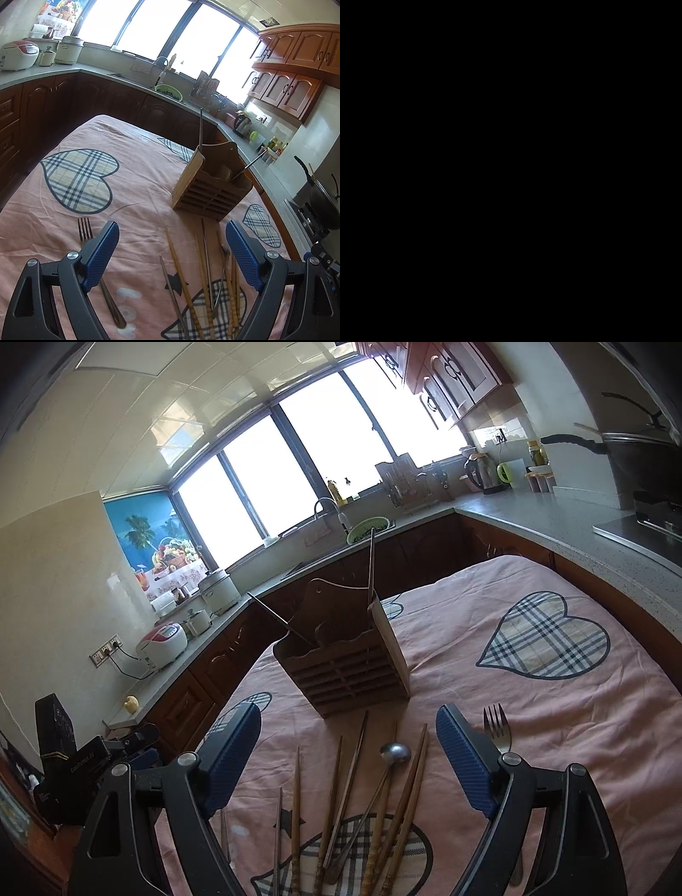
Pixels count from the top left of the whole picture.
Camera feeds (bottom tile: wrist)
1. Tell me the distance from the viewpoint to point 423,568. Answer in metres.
About 1.431 m
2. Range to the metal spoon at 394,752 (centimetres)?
About 26.7 cm
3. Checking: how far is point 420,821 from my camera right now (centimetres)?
About 19.1 cm
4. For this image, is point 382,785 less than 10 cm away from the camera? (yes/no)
No
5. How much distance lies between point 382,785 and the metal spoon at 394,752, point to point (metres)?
About 0.039 m
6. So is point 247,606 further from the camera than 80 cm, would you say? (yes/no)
Yes
